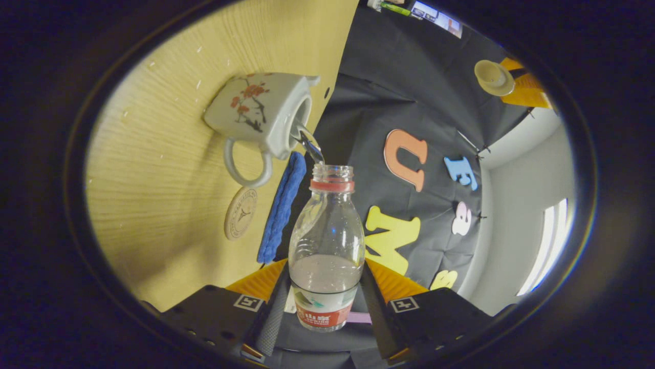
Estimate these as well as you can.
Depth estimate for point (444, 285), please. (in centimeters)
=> 73.9 cm
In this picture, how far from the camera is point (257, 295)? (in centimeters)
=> 7.3 cm
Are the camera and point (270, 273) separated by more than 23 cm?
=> No
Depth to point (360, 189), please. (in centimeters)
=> 74.4 cm
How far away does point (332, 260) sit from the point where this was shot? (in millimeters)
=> 101 mm
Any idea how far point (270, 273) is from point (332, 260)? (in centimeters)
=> 5.0 cm
